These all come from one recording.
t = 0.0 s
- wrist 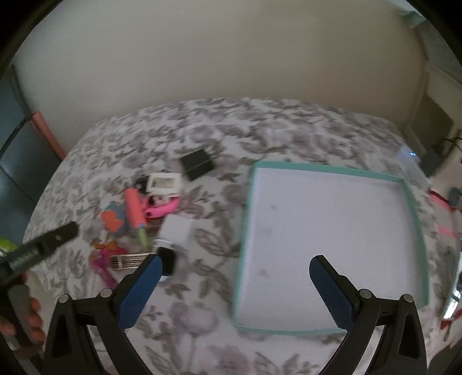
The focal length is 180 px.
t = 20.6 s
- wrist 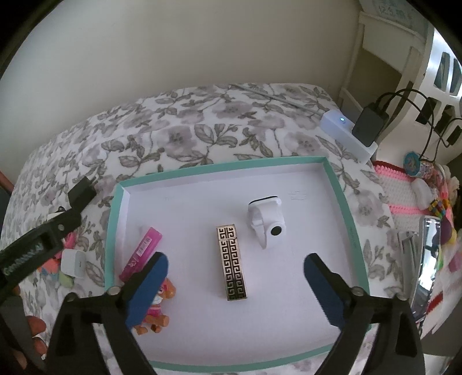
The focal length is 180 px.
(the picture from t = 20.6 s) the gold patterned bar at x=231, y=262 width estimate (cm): 1.8
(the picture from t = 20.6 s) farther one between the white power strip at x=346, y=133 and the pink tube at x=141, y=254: white power strip
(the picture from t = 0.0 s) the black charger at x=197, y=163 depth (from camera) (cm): 28.9
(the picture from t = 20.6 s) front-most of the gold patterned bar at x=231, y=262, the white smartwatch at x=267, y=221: white smartwatch
